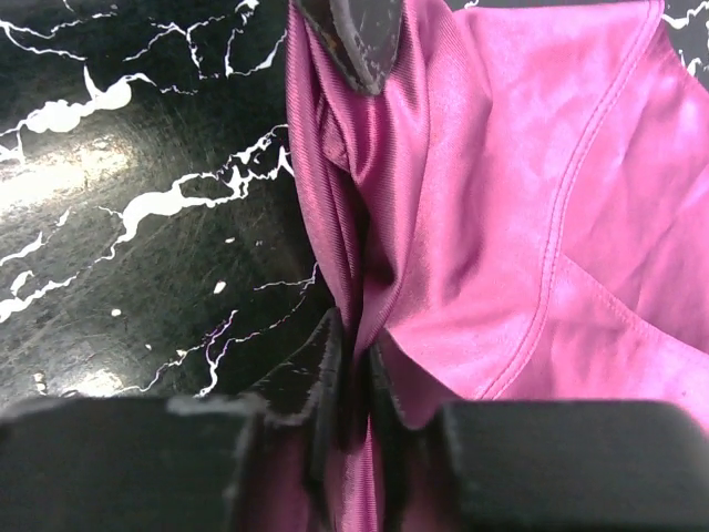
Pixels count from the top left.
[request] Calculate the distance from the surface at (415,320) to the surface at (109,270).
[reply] About 10.1 centimeters apart.
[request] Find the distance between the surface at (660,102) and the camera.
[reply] 21.7 centimeters or so.
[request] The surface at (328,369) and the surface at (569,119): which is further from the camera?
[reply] The surface at (569,119) is the farther one.
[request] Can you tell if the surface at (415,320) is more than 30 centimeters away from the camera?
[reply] no
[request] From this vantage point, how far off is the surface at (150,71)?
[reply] Close to 12.9 centimeters.
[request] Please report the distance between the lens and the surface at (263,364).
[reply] Close to 14.3 centimeters.
